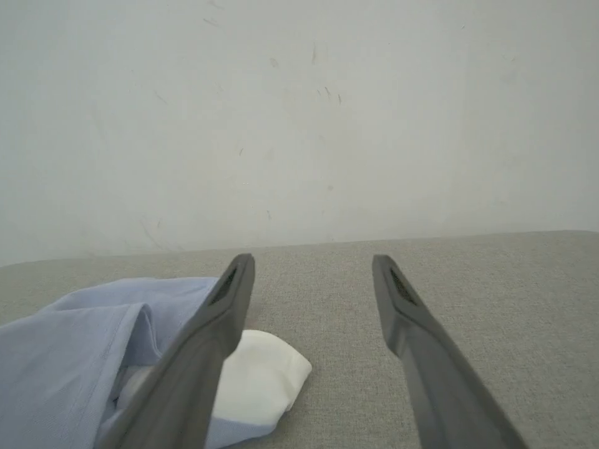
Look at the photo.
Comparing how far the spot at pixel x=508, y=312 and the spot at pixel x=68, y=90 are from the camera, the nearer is the spot at pixel x=508, y=312.
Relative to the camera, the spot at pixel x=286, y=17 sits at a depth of 43.7 centimeters.
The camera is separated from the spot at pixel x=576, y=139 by 47.9 centimeters.
